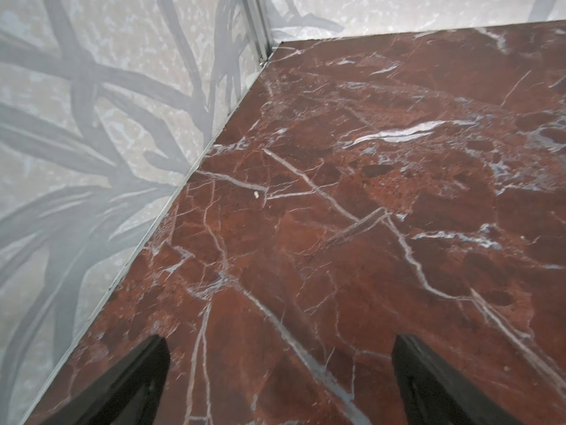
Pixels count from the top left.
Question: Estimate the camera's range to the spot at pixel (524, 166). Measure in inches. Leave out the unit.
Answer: 7.7

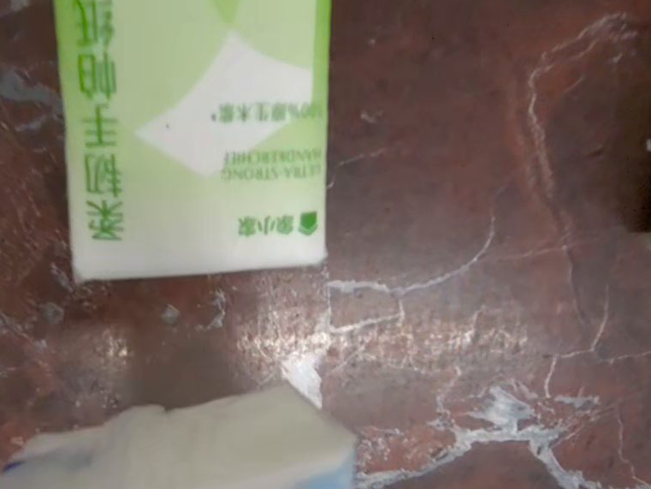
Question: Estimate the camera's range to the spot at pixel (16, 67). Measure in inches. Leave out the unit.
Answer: 4.6

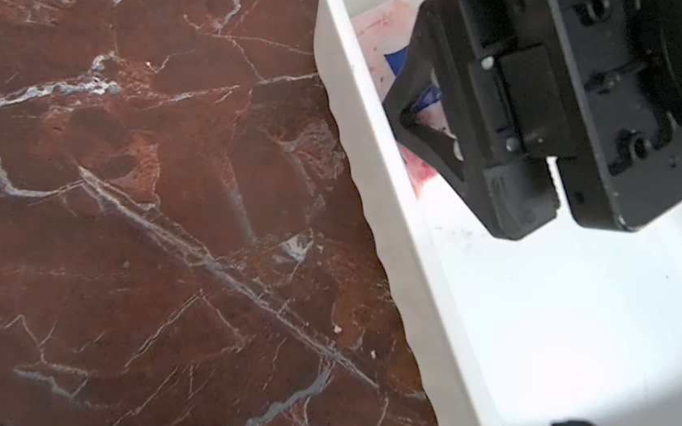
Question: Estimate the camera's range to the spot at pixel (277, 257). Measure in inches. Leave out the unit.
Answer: 8.6

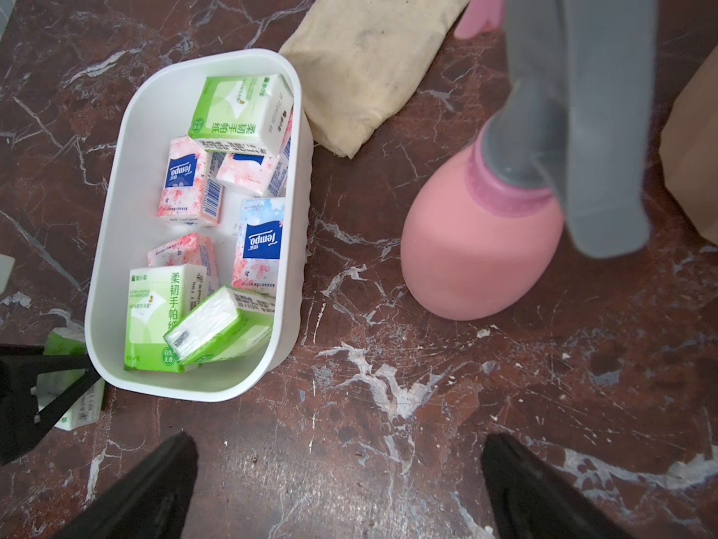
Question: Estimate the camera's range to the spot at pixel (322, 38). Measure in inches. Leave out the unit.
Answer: 11.6

